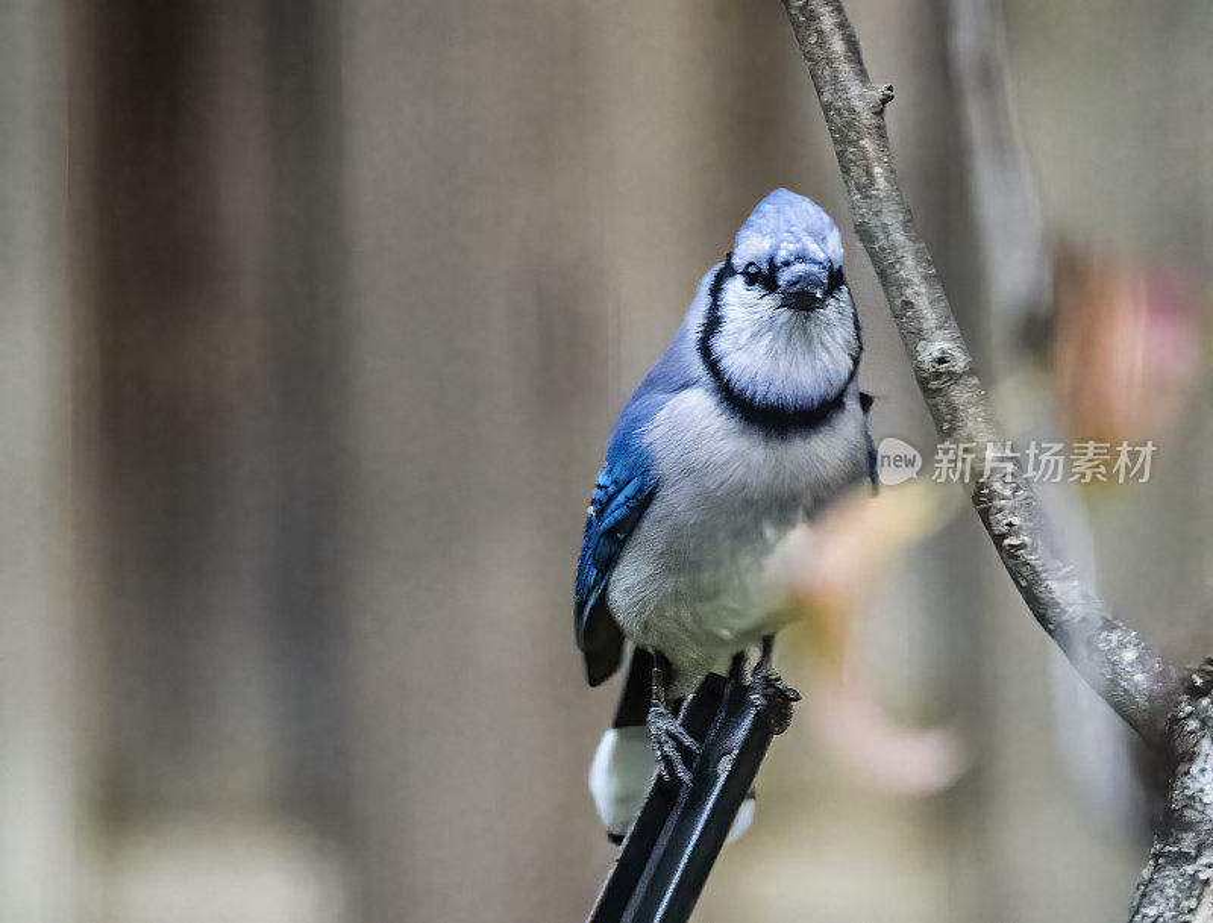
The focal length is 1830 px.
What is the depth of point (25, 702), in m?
0.844
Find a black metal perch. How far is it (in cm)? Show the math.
Pixel: (690, 810)
Opposite edges: (630, 922), (751, 685)
Span in the image = sqrt((751 - 630)**2 + (922 - 685)**2) = 266 px
Actual span ~ 9.0 cm
Depth = focal length * actual span / span in the image = 1830 * 9.0 / 266 = 61.9 cm
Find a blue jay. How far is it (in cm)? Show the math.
Pixel: (719, 485)
Opposite edges: (605, 822), (814, 203)
Span in the image = sqrt((814 - 605)**2 + (822 - 203)**2) = 653 px
Actual span ~ 22.6 cm
Depth = focal length * actual span / span in the image = 1830 * 22.6 / 653 = 63.3 cm
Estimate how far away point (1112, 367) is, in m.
0.637
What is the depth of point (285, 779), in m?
0.842
